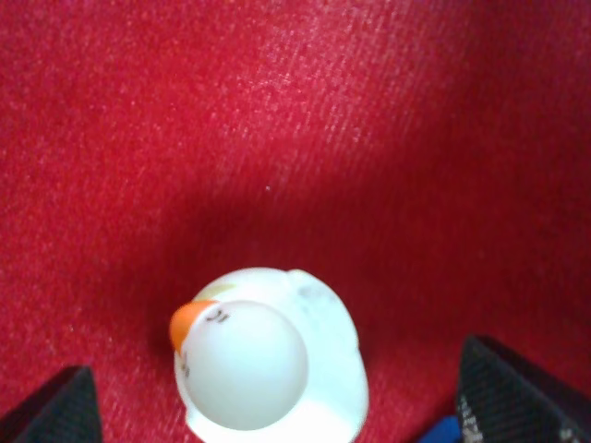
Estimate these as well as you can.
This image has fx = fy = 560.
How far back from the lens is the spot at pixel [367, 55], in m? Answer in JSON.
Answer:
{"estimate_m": 0.141}
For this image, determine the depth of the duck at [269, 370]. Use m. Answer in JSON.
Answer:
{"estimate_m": 0.119}
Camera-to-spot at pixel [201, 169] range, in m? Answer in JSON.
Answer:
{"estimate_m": 0.141}
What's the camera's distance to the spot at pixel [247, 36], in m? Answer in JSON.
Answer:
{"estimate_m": 0.139}
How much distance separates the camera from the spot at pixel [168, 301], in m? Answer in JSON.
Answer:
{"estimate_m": 0.144}
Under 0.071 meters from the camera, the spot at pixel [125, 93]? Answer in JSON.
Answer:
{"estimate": false}
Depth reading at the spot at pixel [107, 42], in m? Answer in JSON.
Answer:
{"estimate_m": 0.137}
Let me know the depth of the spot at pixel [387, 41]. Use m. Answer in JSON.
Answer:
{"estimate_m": 0.141}
